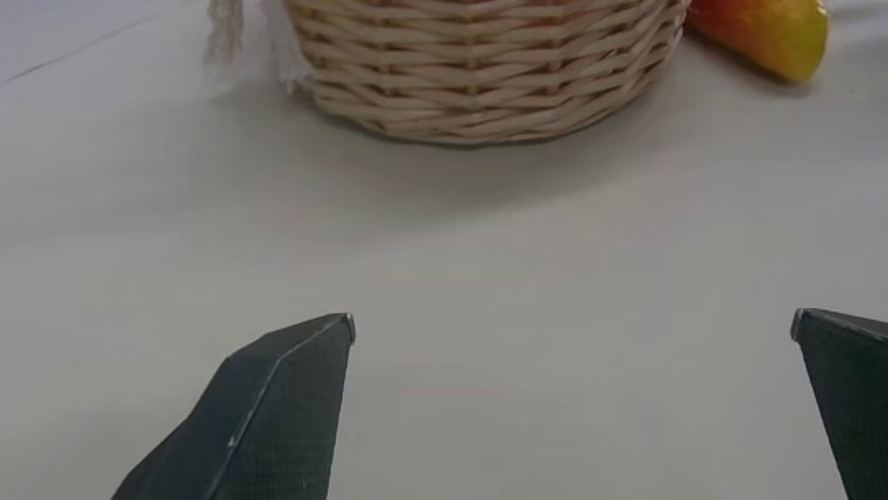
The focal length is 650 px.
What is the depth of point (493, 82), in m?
0.242
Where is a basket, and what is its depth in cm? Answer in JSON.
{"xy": [477, 17], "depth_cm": 22.4}
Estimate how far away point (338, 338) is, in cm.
9.7
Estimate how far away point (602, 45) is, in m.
0.244
